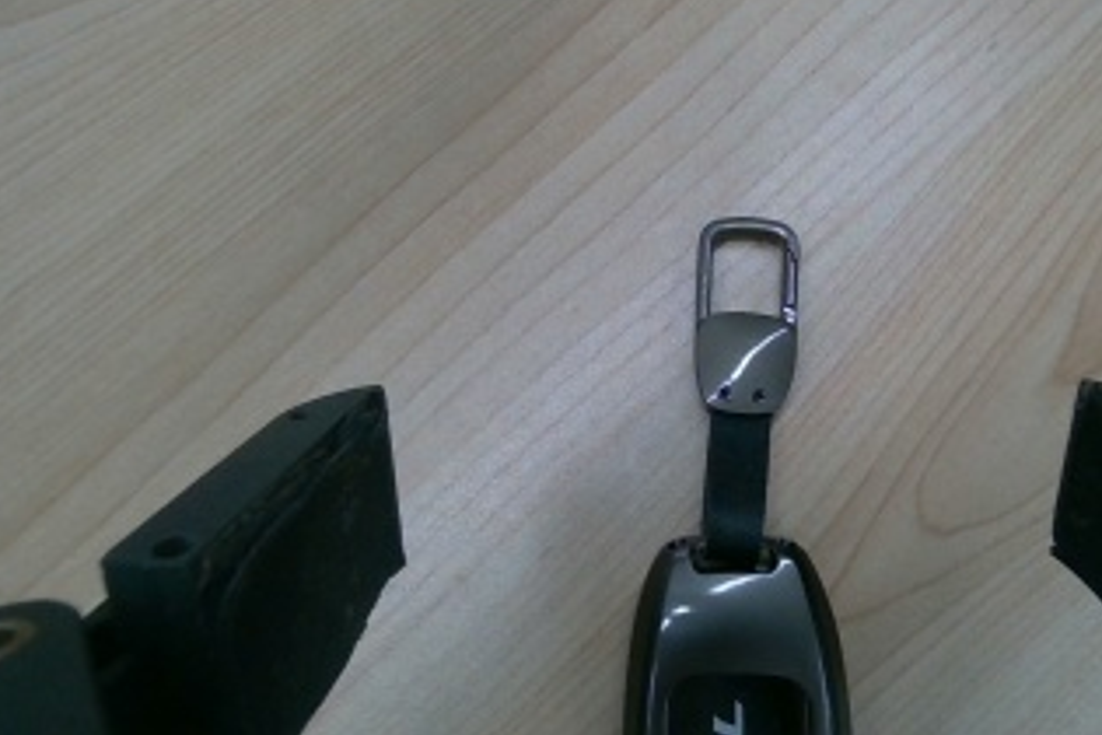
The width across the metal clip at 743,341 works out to 2.0cm.
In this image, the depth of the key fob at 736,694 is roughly 14.0cm.
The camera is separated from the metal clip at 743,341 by 15.3cm.
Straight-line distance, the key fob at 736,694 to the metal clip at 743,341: 6.7cm.
